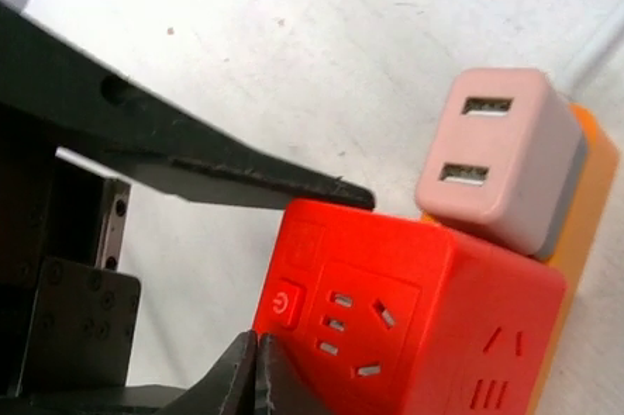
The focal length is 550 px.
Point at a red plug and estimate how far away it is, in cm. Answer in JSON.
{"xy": [413, 322], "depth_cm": 12.2}
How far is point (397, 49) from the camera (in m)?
0.25
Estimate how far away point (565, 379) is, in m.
0.19
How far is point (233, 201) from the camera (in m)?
0.18
